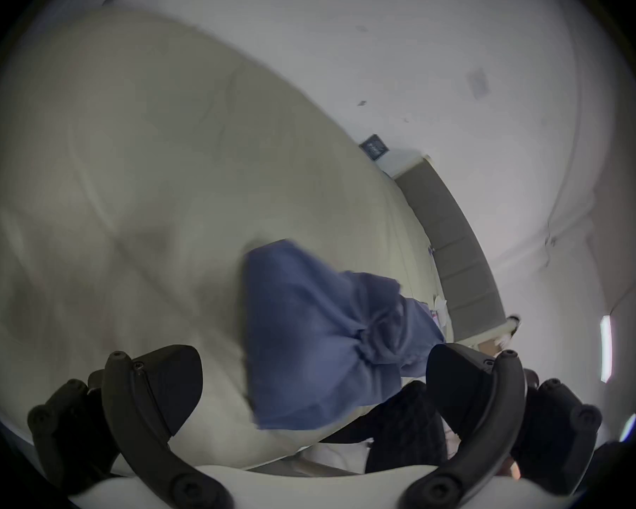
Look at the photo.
Input: How far away from the viewer does the spot at pixel column 381, row 117 sit?
A: 205 mm B: 2112 mm C: 970 mm D: 446 mm
Output: C
Input: distance camera the spot at pixel column 349, row 104
A: 6290 mm B: 894 mm C: 3282 mm D: 1713 mm
Output: B
Input: What's the as-the-crow-flies distance from the spot at pixel column 447, row 197 to the spot at pixel column 349, row 104?
A: 332 mm B: 787 mm C: 511 mm D: 1210 mm
Output: B
Input: How far off is the spot at pixel column 374, row 152 from whoever took this picture?
A: 1821 mm B: 1197 mm
Output: B
Input: What distance is the spot at pixel column 490, row 230 from the camera at?
A: 6136 mm B: 3051 mm C: 1517 mm D: 12339 mm
Output: C
Input: Check: the spot at pixel column 420, row 228 nearer than 510 mm to camera?
A: Yes B: No
Output: B
Input: please estimate depth for the spot at pixel column 447, row 197
A: 1979 mm B: 1010 mm
Output: B
